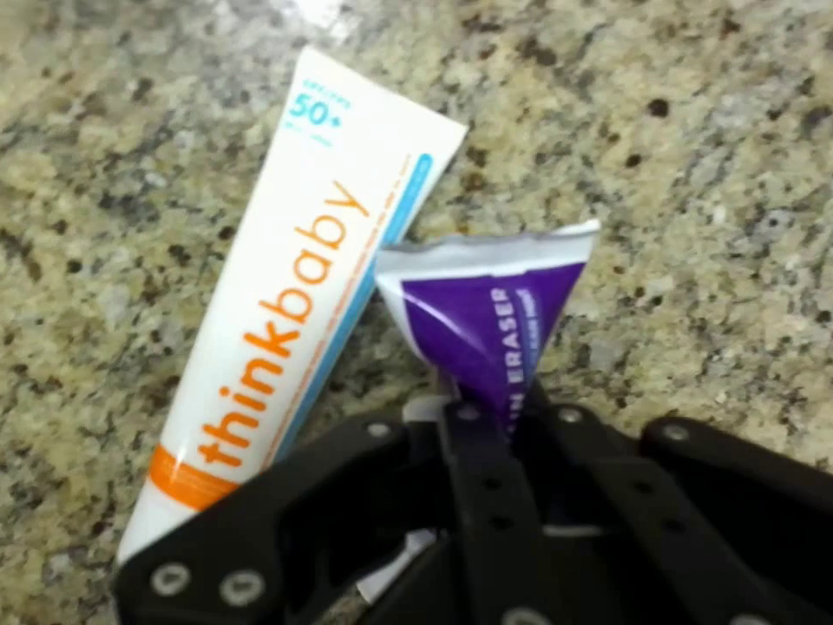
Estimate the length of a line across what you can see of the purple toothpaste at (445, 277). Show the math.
True size ~ 3.9 cm
Edges: (385, 250), (555, 326)
Size in the image = sqrt((555 - 385)**2 + (326 - 250)**2) = 186 px
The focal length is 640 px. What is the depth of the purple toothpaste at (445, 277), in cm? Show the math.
Depth = focal length * true size / size in the image = 640 * 3.9 / 186 = 13.4 cm
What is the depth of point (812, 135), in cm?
20.0
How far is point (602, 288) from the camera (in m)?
0.20
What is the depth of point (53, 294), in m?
0.19
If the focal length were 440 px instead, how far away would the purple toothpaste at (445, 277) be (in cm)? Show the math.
Depth = focal length * true size / size in the image = 440 * 3.9 / 186 = 9.2 cm
